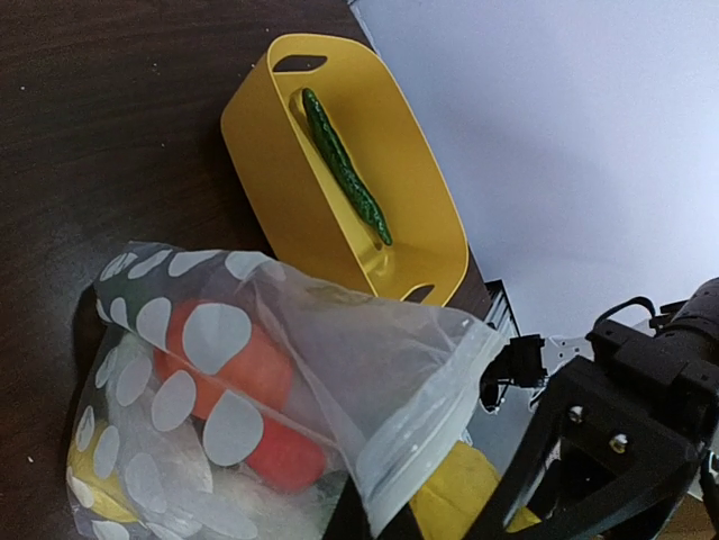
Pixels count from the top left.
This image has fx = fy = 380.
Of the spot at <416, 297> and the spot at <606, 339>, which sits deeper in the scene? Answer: the spot at <416, 297>
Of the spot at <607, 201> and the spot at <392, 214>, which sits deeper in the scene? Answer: the spot at <607, 201>
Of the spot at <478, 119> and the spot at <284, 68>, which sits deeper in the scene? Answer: the spot at <478, 119>
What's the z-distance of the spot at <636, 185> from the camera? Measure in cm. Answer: 56.7 centimeters
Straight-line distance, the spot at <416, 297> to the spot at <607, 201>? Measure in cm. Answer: 45.3 centimeters
